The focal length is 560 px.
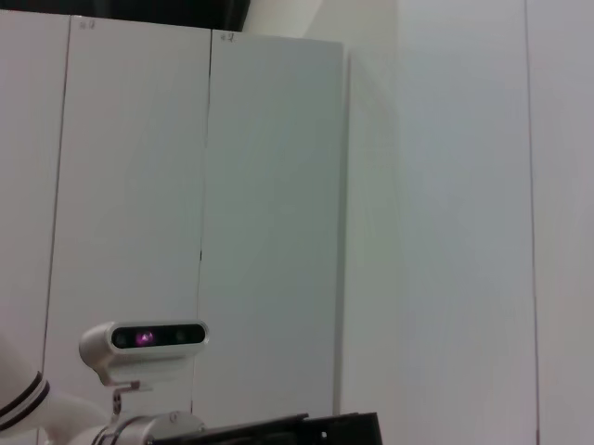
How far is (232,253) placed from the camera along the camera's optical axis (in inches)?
54.77

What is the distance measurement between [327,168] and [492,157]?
2.303 feet

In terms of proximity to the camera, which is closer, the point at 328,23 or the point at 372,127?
the point at 372,127

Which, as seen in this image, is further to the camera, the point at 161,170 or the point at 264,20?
the point at 264,20

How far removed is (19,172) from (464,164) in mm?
1067

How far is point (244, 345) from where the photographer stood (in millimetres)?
1368

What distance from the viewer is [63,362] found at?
52.35 inches

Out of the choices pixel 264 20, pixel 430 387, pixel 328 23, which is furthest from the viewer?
pixel 264 20

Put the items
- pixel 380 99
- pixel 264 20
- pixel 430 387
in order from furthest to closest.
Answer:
pixel 264 20 → pixel 380 99 → pixel 430 387

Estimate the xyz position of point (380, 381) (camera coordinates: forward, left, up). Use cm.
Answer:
(111.1, -15.1, -30.9)

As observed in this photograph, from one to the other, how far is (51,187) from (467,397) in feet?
3.52

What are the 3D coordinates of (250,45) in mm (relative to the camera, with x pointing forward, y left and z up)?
(1463, 138, 466)

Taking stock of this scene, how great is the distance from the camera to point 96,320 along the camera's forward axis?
1.35 metres

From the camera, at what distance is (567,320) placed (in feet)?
2.00

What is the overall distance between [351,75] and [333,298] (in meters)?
0.56

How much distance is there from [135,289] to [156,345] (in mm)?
1003

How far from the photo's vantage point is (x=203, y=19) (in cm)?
412.4

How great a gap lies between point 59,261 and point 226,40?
693 millimetres

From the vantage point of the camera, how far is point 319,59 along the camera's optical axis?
1.47 m

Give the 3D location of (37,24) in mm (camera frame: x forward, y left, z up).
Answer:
(1416, 663, 502)

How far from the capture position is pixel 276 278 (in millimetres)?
1392

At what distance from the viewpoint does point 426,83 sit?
0.96 metres
